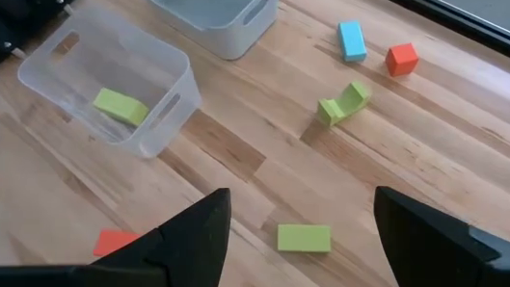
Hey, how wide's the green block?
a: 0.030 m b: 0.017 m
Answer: a
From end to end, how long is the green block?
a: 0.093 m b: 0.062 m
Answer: b
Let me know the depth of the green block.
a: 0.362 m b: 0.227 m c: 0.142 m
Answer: a
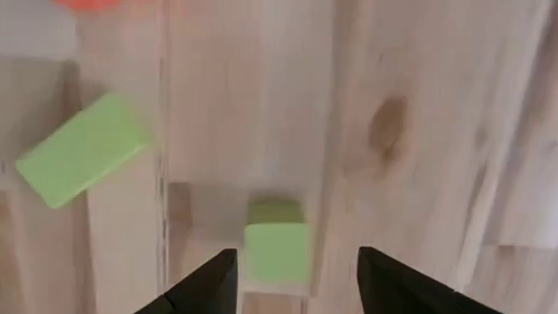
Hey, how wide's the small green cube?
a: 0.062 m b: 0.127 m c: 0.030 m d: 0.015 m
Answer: c
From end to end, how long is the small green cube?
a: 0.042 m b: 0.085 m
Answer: a
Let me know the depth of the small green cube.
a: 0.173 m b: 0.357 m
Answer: a
